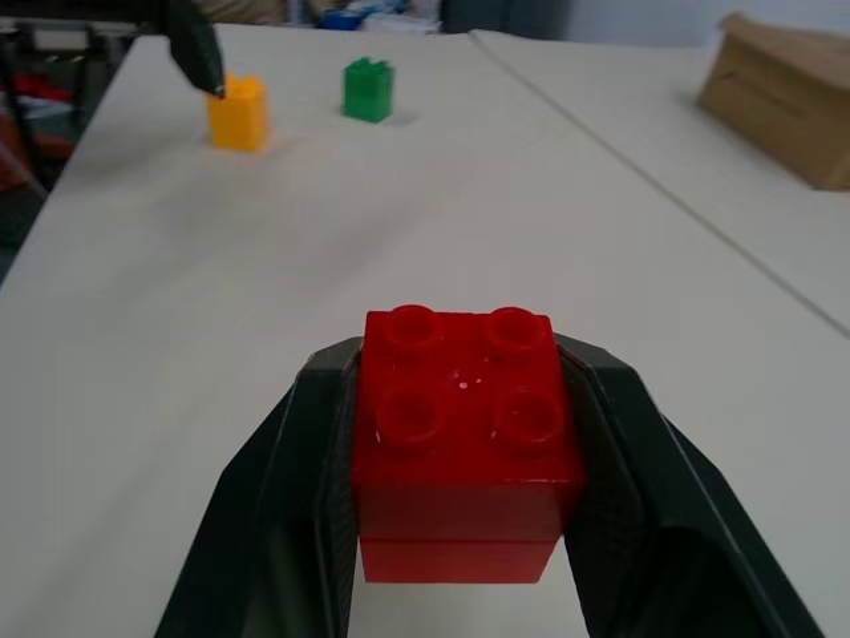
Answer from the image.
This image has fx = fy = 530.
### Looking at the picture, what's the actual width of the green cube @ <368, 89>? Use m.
Approximately 0.041 meters.

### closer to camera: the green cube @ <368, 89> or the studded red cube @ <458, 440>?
The studded red cube.

